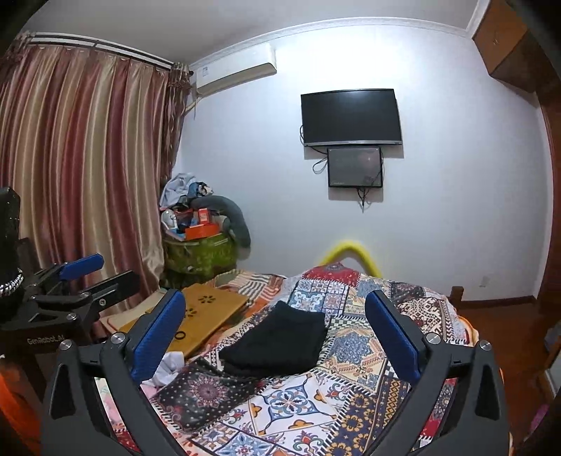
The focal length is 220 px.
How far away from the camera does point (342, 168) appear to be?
56.78 inches

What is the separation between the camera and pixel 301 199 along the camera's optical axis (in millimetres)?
1690

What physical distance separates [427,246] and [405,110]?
1.03 m

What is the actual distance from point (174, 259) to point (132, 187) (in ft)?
2.40

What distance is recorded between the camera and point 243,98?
172.7 cm

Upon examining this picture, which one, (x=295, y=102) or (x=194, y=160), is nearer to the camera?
(x=295, y=102)

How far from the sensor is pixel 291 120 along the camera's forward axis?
5.222ft

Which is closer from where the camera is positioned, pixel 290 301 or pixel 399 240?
pixel 290 301

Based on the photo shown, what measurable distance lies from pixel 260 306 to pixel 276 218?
0.92 m

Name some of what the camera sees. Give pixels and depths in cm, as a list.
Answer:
- pants [281,340]: 54.7 cm
- wooden board [207,312]: 82.2 cm
- bedspread [298,400]: 32.0 cm

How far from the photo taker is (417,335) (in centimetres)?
7.4

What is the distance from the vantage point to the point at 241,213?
1.81 metres

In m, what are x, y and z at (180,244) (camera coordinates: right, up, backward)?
(-0.772, -0.094, -1.672)

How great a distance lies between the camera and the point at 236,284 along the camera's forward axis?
3.754 feet

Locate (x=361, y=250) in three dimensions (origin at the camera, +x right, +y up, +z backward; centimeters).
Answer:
(65.9, -13.4, -154.5)

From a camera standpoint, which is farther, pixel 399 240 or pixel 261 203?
pixel 261 203

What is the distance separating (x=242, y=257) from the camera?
2021mm

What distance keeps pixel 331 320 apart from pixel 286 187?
1.22 m
